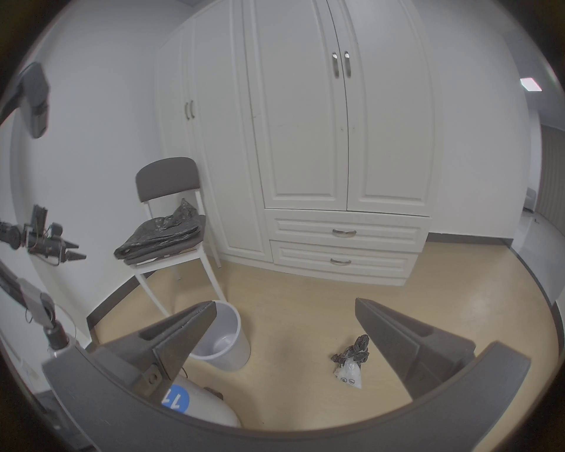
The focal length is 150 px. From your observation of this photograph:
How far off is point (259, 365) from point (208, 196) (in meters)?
0.924

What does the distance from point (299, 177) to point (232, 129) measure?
1.321 ft

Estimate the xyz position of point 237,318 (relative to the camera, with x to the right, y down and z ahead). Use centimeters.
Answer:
(-15.0, 30.7, 45.0)

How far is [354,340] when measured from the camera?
51.7cm

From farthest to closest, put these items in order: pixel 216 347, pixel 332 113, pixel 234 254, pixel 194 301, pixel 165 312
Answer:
pixel 234 254 > pixel 194 301 > pixel 165 312 > pixel 216 347 > pixel 332 113

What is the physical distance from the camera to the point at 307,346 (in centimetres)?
53.2

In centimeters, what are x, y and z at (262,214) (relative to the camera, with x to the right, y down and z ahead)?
(-10.5, -6.6, 80.0)

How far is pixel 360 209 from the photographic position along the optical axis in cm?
61.3

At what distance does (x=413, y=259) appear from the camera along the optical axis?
0.608 m

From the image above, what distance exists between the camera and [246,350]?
0.477 meters

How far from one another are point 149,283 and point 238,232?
874 mm

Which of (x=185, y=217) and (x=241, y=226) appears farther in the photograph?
(x=241, y=226)

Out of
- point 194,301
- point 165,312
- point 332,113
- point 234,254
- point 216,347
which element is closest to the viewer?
point 332,113

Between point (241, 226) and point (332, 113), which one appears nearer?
point (332, 113)

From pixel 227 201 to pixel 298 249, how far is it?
19.35 inches

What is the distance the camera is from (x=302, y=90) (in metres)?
0.469

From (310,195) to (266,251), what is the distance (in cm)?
43.9

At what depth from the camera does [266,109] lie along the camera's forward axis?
0.548 m

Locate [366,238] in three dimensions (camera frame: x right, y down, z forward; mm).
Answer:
(385, 52, 647)

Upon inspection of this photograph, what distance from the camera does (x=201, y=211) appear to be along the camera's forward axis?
0.858 m

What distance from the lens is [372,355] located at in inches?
17.24

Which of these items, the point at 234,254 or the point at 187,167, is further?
the point at 234,254

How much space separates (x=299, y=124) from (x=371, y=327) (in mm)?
665
